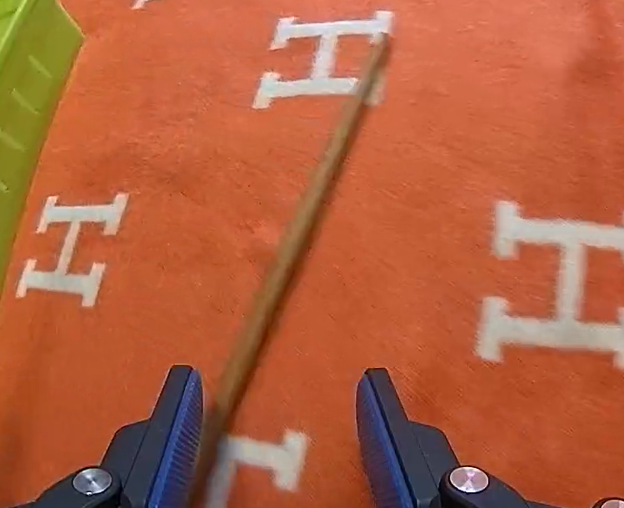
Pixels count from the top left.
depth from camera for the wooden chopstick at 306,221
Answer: 16cm
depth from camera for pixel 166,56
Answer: 20cm
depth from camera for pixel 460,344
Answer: 13cm
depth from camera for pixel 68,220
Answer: 19cm
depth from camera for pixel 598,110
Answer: 14cm
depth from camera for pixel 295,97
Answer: 17cm
